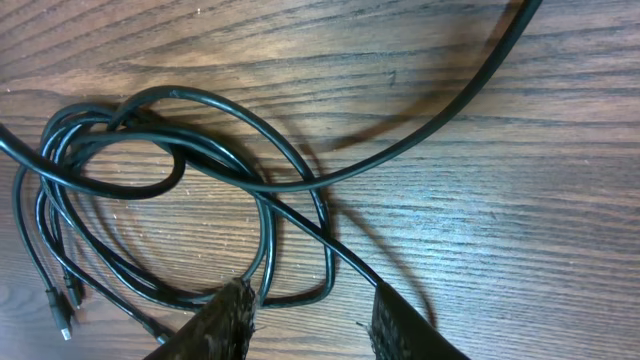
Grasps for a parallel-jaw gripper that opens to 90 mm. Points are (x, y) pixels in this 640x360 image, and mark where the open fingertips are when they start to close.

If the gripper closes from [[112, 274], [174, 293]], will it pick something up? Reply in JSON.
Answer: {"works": false, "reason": "slips"}

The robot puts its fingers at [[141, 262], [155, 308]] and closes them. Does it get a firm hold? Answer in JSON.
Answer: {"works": true}

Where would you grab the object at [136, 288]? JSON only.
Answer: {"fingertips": [[137, 303], [148, 260]]}

